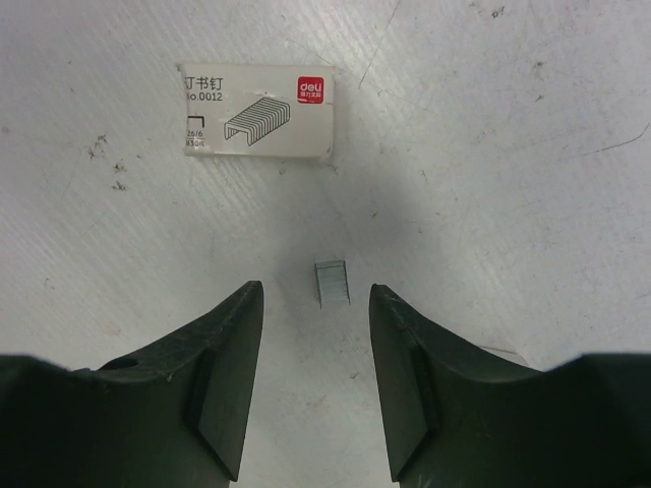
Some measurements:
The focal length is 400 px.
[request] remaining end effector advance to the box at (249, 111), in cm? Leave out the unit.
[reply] 3.6
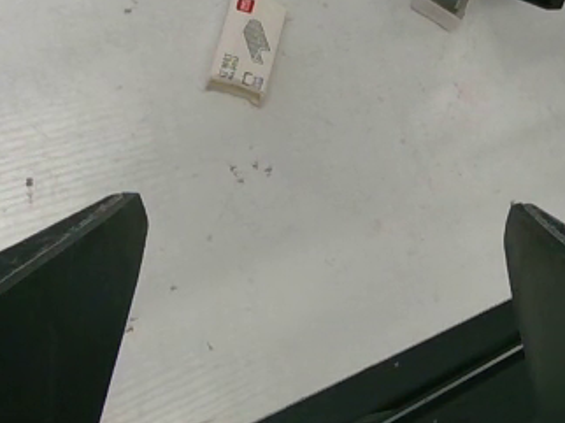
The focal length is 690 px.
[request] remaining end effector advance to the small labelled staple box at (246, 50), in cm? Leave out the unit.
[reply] 17.4
